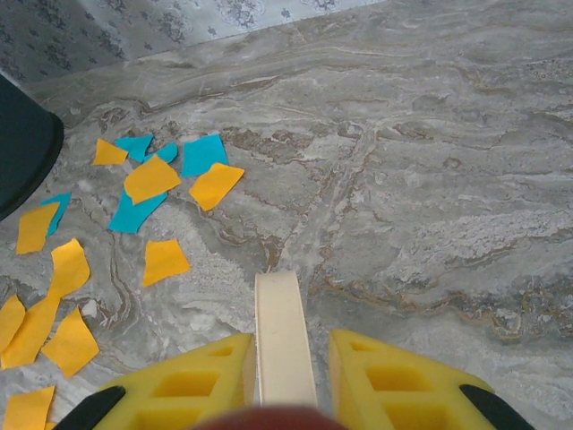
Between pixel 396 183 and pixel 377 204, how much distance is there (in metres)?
0.03

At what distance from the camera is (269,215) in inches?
13.37

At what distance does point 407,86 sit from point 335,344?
0.35m

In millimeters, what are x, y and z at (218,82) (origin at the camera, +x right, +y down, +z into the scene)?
(-93, -179, 471)

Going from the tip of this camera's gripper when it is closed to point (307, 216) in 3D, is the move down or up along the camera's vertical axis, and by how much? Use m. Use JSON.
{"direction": "up", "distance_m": 0.035}

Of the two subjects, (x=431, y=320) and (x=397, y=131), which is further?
(x=397, y=131)

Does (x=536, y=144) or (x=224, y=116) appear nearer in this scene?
(x=536, y=144)

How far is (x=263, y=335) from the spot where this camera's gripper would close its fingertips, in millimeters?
65

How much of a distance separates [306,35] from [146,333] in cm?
40.6

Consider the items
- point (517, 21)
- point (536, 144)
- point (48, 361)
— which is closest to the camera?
point (536, 144)

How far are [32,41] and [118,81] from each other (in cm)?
16.7

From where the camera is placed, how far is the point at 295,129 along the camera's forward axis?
384 mm

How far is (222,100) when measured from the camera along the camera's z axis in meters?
0.45

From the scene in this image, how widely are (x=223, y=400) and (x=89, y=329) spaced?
343 mm

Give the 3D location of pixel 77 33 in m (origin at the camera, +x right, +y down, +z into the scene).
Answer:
(-0.333, -0.287, 0.547)

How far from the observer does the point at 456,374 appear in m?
0.07

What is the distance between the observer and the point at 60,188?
46.8 centimetres

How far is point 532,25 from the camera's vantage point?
0.35m

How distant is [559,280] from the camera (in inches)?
9.38

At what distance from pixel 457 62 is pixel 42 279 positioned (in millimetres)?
512

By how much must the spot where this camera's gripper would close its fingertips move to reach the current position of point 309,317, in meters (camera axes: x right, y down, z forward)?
(0.016, 0.046, 0.187)

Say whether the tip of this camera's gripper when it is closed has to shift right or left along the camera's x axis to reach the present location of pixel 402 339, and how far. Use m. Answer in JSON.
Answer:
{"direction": "right", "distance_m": 0.082}

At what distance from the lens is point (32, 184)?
0.48 meters

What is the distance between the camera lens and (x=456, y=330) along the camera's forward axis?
243 mm

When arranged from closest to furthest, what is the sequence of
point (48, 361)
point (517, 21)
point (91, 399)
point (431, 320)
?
point (91, 399) → point (431, 320) → point (48, 361) → point (517, 21)

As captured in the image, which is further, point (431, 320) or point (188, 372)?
point (431, 320)

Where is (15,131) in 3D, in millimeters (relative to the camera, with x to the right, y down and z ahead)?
(-362, -112, 461)
